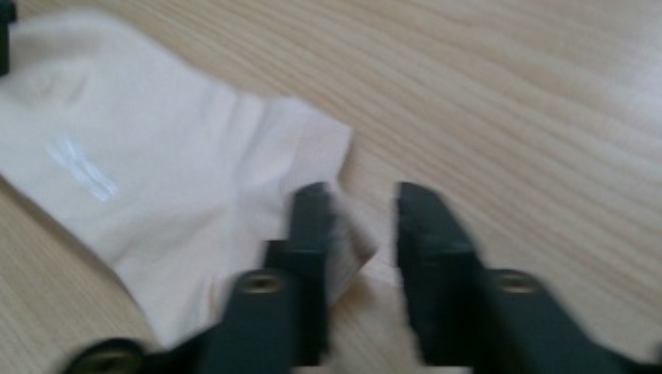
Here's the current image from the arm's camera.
camera range gap point (x=620, y=105) over point (x=373, y=231) (cm) ... 2.7
camera range gap point (x=342, y=93) over point (x=645, y=285) (cm) ... 5.2
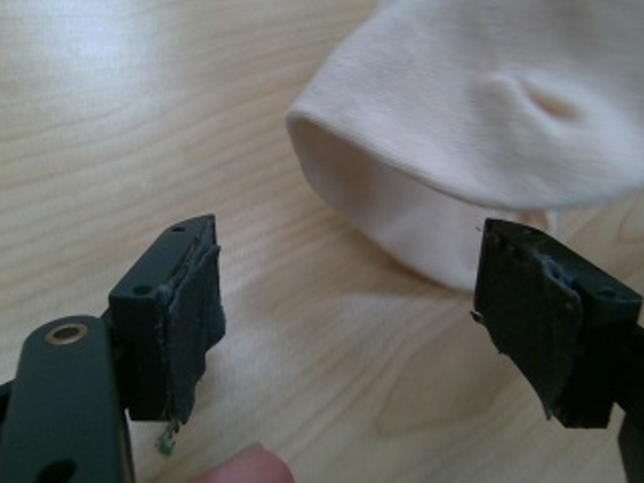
camera range gap point (x=226, y=178) over point (x=548, y=457) (cm) ... 2.3
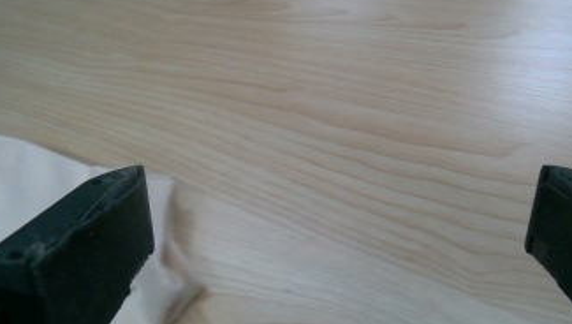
camera range gap point (x=233, y=192) over point (x=240, y=300) (cm) ... 3.6
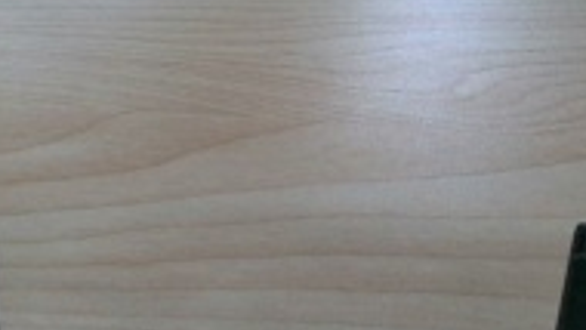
camera range gap point (x=510, y=60) over point (x=402, y=198) (cm) ... 3.5
